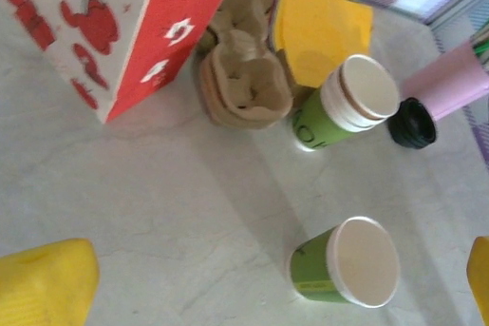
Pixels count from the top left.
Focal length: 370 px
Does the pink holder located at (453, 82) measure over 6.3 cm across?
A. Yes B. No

A. Yes

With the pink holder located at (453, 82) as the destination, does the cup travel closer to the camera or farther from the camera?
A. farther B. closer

A. farther

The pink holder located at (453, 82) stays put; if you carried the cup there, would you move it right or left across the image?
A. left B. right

B. right

